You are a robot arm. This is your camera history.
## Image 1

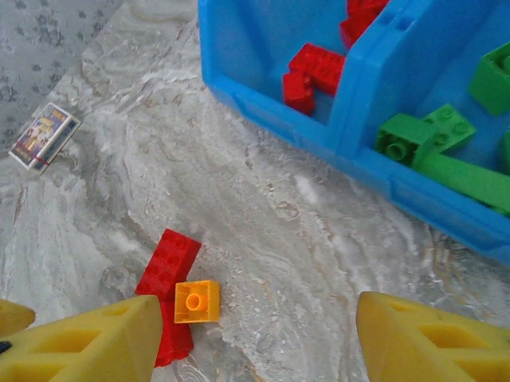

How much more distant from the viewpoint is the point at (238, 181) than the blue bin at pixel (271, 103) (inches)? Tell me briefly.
Roughly 2.0 inches.

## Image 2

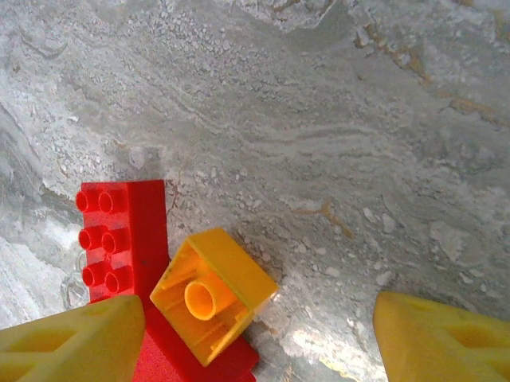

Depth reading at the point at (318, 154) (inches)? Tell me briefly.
Somewhere near 4.0 inches.

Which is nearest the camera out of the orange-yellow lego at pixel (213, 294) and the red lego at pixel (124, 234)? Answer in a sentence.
Pretty sure it's the orange-yellow lego.

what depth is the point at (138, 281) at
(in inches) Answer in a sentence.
It's about 4.9 inches away.

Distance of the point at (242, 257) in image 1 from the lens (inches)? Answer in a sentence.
It's roughly 10.8 inches from the lens.

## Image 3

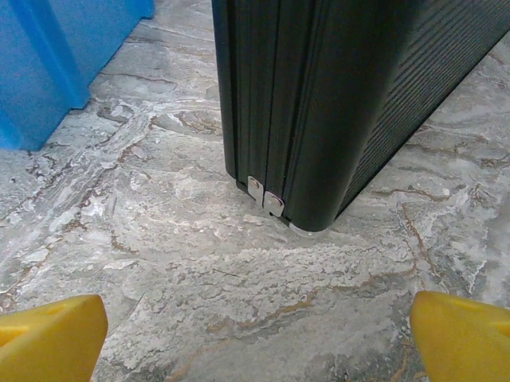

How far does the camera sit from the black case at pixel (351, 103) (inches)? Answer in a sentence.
The camera is 3.4 inches from the black case at pixel (351, 103).

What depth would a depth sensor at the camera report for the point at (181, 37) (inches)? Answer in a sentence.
The depth is 11.1 inches.

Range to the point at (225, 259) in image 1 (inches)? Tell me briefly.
11.0 inches, roughly.

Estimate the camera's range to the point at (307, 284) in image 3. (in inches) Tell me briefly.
Looks like 5.9 inches.

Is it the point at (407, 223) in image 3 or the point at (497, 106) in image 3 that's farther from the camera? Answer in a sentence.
The farther one is the point at (497, 106) in image 3.

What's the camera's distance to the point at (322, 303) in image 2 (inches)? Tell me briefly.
Roughly 4.1 inches from the viewpoint.

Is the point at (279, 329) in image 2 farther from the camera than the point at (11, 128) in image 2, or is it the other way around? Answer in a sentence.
The point at (11, 128) in image 2 is further.

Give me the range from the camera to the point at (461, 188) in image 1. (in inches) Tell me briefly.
Maybe 7.6 inches.

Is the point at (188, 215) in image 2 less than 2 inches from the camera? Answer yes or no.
No.

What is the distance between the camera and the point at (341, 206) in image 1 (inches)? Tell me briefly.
Looks like 10.4 inches.

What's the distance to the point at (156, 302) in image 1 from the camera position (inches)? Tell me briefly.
About 3.5 inches.

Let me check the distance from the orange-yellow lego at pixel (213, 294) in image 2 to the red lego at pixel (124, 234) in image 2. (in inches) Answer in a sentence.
It comes to 1.9 inches.

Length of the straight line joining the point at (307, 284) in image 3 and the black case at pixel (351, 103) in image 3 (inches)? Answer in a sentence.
It's about 3.7 inches.

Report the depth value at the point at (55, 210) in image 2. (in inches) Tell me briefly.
Depth: 7.2 inches.

